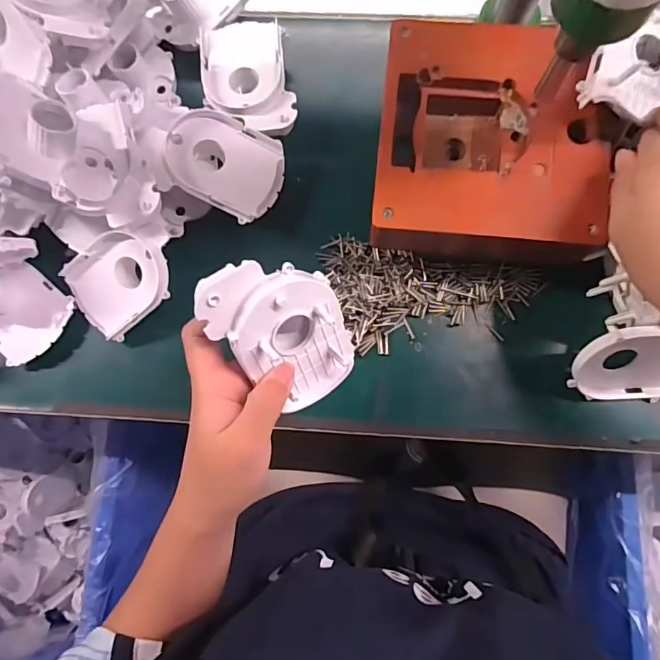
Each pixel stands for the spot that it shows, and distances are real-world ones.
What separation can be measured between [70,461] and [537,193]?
0.75 m

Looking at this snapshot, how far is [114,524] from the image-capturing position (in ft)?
1.69

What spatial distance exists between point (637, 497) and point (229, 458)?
466 millimetres

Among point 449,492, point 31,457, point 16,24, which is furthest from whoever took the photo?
point 31,457

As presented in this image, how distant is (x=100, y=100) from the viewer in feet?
1.22

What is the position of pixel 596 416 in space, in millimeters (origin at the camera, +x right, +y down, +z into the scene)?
(201, 66, 350)

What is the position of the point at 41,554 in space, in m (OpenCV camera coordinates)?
(-0.438, 0.343, 0.710)

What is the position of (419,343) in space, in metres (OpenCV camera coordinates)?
(0.071, 0.012, 0.369)

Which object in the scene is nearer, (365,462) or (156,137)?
(156,137)

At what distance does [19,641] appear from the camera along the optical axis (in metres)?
0.61

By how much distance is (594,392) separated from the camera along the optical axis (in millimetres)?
345

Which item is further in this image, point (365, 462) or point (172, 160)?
point (365, 462)

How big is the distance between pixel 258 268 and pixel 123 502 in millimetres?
406

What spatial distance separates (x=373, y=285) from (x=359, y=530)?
199 mm

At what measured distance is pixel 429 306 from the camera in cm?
37.1

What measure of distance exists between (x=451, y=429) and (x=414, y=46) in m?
0.27

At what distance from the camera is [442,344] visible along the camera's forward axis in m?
0.37

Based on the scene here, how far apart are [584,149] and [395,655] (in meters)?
0.32

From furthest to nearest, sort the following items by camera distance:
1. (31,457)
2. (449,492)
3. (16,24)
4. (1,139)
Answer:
1. (31,457)
2. (449,492)
3. (16,24)
4. (1,139)

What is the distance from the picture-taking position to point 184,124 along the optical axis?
35.9 centimetres

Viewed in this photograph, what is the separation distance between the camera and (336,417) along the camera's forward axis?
36.0 centimetres

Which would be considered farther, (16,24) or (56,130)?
(16,24)

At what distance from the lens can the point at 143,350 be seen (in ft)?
1.25
